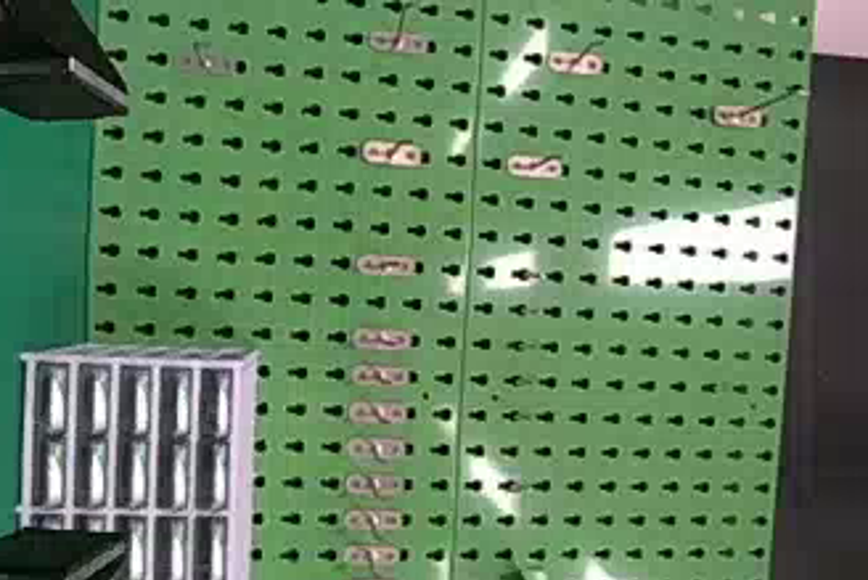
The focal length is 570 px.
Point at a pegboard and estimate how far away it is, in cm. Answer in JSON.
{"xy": [570, 215], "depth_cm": 79.9}
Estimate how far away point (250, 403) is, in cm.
70.7
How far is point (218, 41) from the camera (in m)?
0.732
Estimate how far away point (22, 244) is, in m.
0.573
